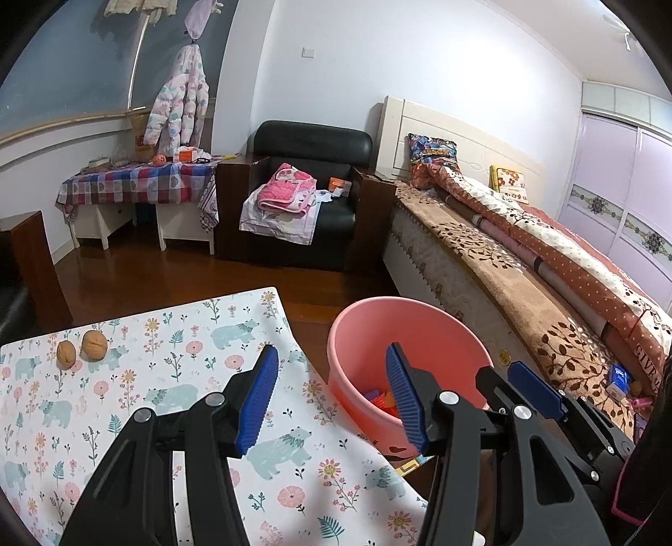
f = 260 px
Work out how far point column 243, row 163 is from the camera's viewpoint.
Options: 1.780m | 1.108m | 2.860m
1.108m
is point column 447, row 204 closer than 0.9m to the camera
Options: No | Yes
No
How do point column 506, row 344 and point column 486, row 440 compare, which is closer to the camera?
Options: point column 486, row 440 | point column 506, row 344
point column 486, row 440
Which is farther away in this picture, point column 502, row 107 or point column 289, row 297?
Options: point column 502, row 107 | point column 289, row 297
point column 502, row 107
What distance separates point column 480, row 360 from the camera?
Options: 0.596m | 1.147m | 0.161m | 0.309m
0.309m
Can you measure point column 480, row 360 to point column 486, row 440?
Options: 0.626m | 0.298m
0.298m
